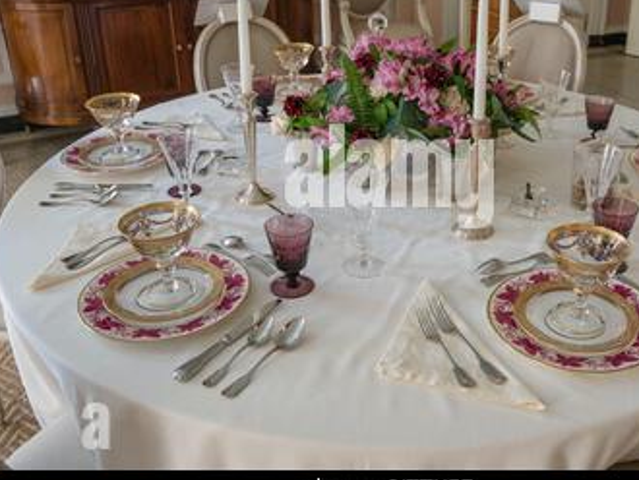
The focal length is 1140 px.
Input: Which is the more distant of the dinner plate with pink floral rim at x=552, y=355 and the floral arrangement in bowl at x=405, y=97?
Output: The floral arrangement in bowl.
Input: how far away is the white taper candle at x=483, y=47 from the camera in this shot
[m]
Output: 1.988 metres.
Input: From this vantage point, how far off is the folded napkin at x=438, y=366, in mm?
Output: 1734 millimetres.
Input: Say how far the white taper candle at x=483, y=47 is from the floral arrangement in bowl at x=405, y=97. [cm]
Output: 19.3 centimetres.
